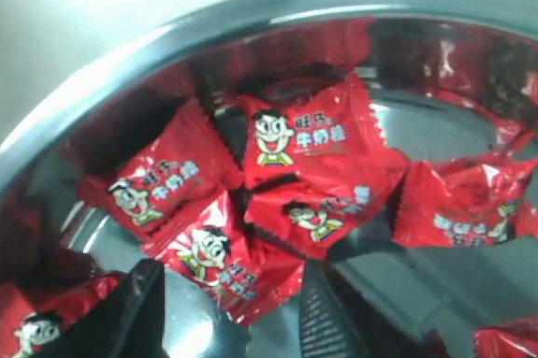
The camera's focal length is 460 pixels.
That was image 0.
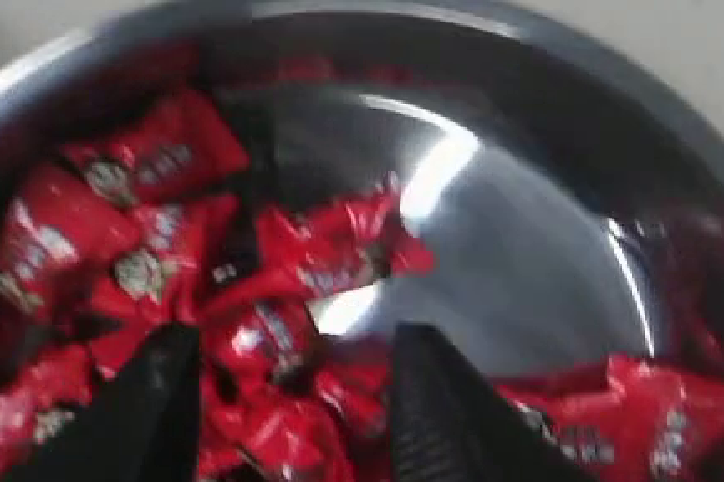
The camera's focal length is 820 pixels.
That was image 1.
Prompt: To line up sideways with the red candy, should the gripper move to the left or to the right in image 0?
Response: right

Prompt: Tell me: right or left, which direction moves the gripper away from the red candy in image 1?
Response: right

